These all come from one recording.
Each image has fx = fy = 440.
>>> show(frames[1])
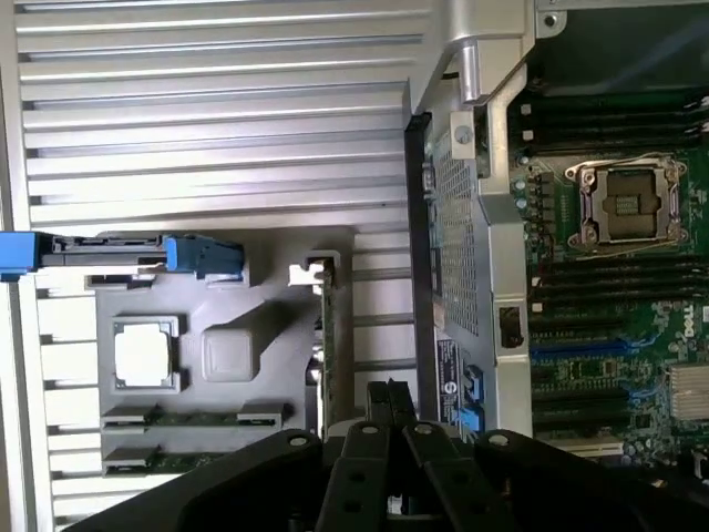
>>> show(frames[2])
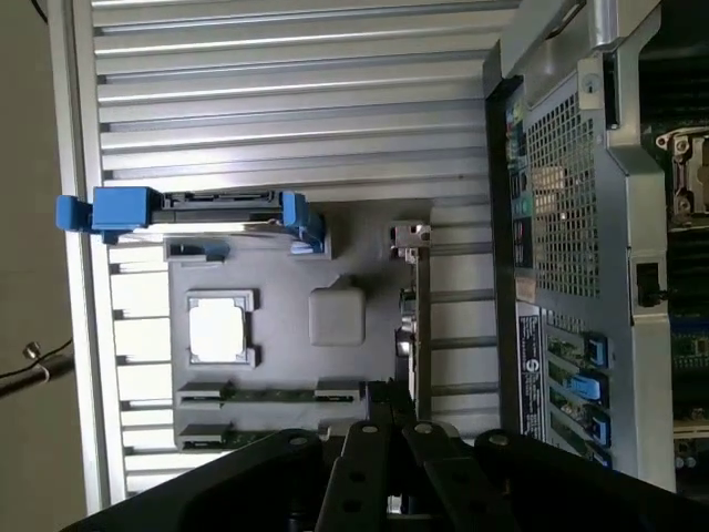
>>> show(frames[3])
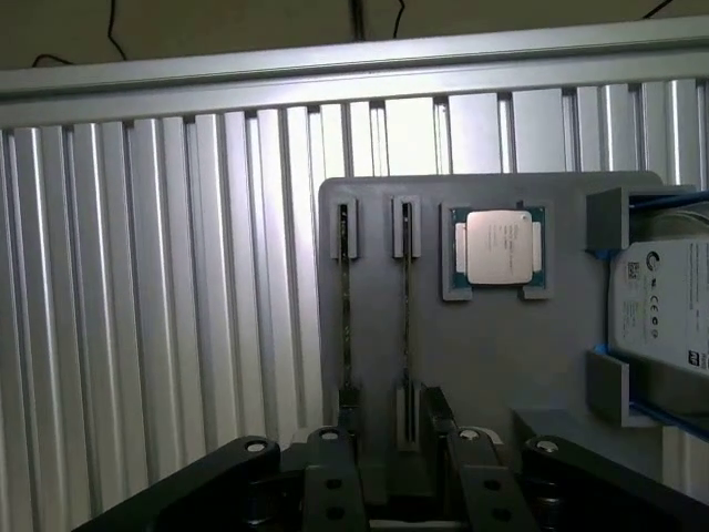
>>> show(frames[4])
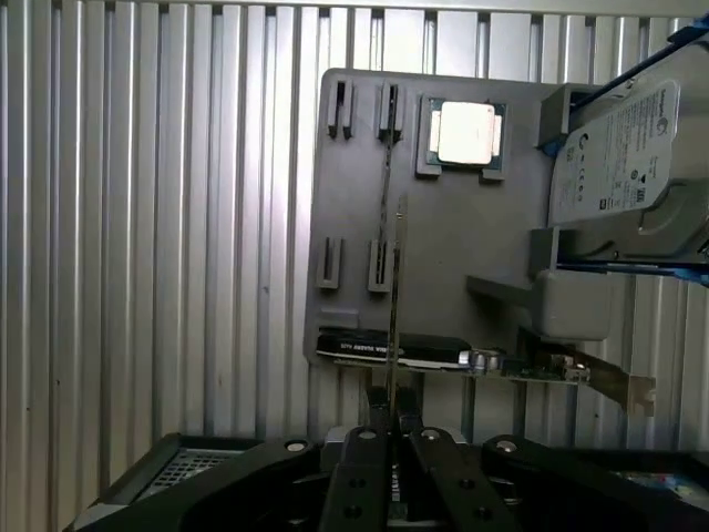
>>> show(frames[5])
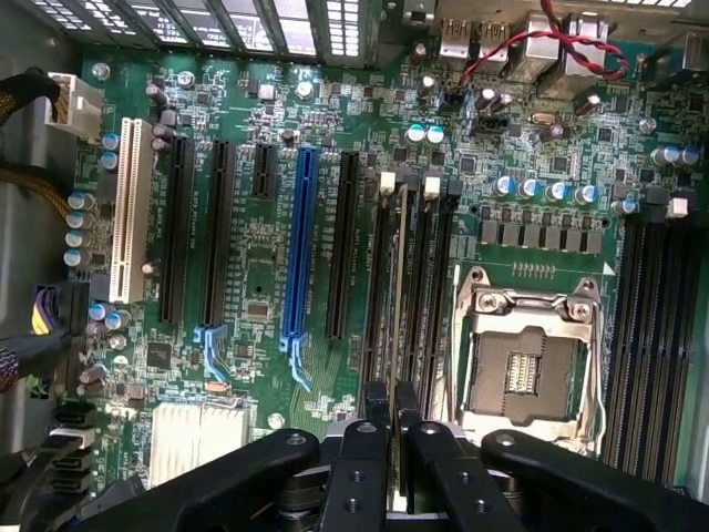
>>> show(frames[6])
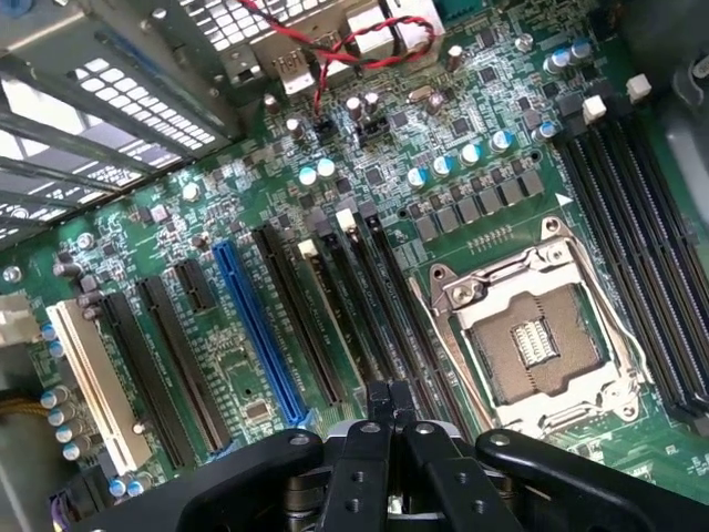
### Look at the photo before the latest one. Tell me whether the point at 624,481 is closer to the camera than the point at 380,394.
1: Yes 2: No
1: Yes

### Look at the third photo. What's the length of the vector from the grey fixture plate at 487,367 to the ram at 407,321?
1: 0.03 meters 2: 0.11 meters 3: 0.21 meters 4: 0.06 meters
4: 0.06 meters

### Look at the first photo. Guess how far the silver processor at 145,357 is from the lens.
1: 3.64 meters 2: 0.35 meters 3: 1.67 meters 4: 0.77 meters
2: 0.35 meters

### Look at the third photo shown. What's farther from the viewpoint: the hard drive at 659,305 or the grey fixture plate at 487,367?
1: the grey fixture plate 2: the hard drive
1: the grey fixture plate

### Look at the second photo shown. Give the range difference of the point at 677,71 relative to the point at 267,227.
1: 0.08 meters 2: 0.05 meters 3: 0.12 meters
3: 0.12 meters

